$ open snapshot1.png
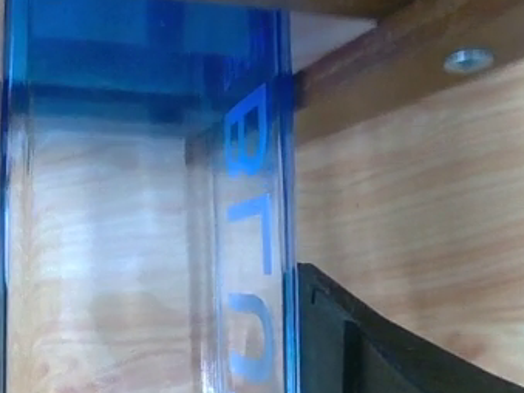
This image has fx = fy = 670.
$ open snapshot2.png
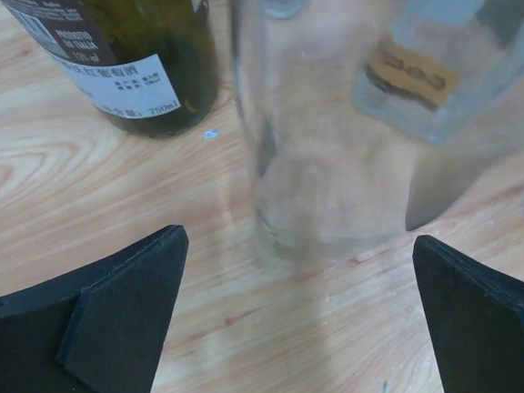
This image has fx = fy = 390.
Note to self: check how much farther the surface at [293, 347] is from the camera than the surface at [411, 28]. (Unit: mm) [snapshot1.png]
25 mm
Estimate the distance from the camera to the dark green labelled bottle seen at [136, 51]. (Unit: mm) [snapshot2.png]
154 mm
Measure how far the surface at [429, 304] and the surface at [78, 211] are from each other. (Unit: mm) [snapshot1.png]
103 mm
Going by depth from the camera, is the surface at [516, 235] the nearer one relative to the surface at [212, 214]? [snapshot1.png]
no
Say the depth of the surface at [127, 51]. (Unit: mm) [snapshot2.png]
152 mm
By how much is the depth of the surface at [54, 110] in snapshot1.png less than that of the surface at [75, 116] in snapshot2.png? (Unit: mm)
98 mm
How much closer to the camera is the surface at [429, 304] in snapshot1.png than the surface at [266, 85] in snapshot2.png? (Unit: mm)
50 mm
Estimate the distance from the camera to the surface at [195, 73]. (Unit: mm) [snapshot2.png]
192 mm
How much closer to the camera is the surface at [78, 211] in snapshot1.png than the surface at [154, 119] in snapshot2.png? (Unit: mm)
55 mm
